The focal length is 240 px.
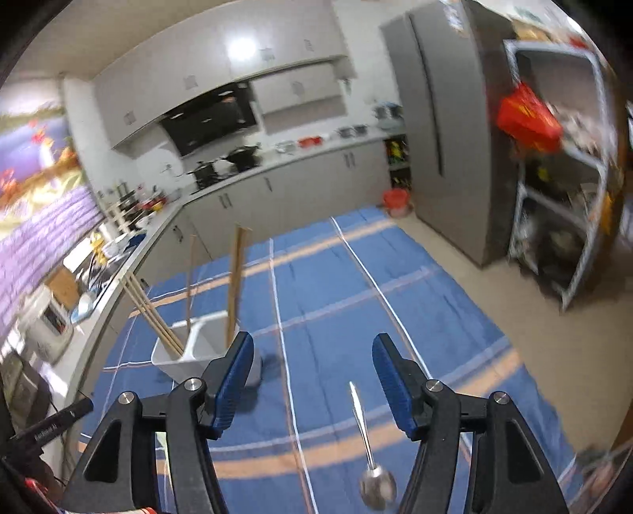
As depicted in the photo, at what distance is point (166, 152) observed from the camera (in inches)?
80.86

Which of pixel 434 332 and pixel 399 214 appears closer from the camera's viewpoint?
pixel 434 332

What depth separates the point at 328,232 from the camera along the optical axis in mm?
631

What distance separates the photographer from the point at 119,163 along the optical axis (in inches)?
66.44

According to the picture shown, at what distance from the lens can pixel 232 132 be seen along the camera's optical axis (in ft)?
6.698

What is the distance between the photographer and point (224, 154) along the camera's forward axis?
2243 millimetres

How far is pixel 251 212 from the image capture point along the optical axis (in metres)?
2.149

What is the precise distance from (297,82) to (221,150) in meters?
1.058

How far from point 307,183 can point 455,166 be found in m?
1.284

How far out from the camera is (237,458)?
24.0 cm

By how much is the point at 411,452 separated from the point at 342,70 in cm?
296.9

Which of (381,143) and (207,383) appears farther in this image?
(381,143)

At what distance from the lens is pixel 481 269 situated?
4.520 feet

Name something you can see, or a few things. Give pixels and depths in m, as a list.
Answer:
- holder (186, 355): 0.286 m

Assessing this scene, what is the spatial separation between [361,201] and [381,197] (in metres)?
0.223

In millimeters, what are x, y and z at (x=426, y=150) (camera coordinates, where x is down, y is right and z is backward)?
(-899, 828, -1460)

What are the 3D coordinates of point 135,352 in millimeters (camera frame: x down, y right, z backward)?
(187, -423, -447)

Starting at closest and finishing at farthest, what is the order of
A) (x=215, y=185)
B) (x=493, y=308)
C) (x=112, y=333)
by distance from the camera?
(x=112, y=333) < (x=493, y=308) < (x=215, y=185)
